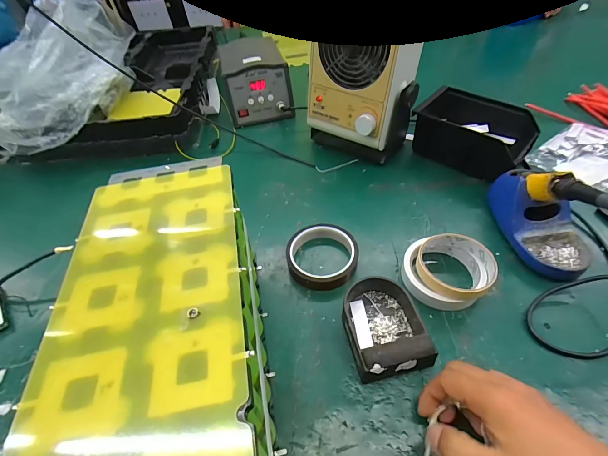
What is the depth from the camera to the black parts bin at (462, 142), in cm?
53.4
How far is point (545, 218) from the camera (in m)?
0.37
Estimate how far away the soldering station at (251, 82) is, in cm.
68.0
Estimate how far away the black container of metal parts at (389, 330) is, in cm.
35.1
